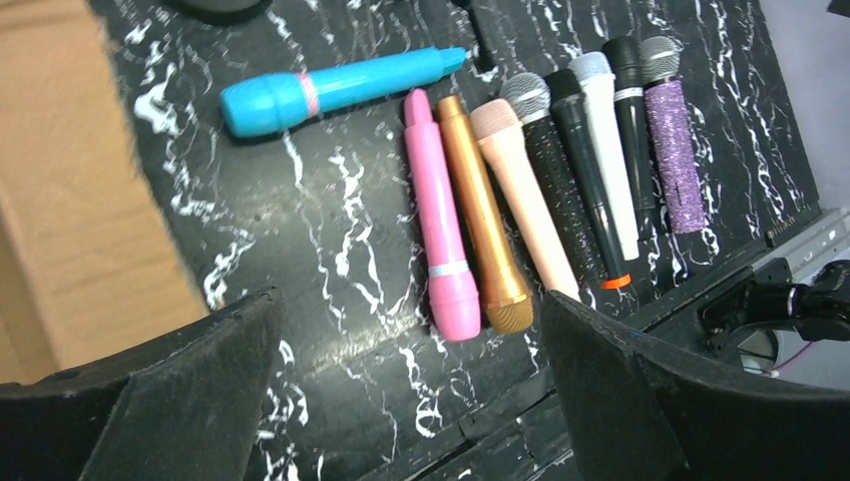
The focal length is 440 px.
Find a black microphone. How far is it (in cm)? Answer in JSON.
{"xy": [567, 95], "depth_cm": 44.4}
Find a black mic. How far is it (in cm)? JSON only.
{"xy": [523, 92], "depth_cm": 42.5}
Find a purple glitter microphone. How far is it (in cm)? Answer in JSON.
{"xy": [660, 50], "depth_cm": 50.3}
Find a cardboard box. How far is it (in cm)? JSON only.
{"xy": [98, 293], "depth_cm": 20.4}
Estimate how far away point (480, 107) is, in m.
0.42
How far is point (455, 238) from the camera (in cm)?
39.7
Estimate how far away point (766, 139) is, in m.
0.64
